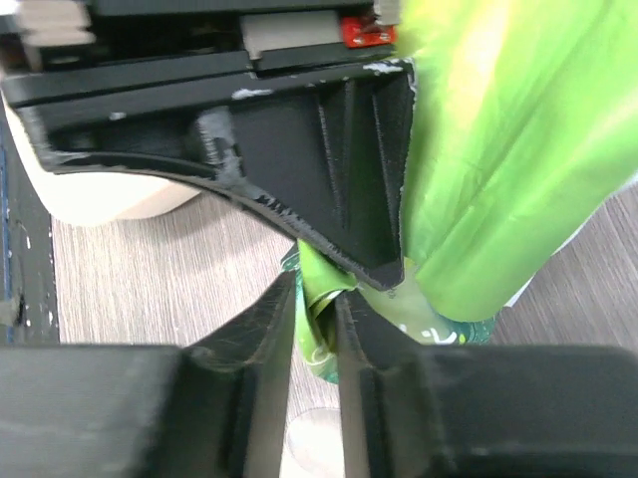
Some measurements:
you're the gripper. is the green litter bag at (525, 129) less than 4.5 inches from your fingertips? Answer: yes
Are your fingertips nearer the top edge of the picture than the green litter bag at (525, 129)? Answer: no
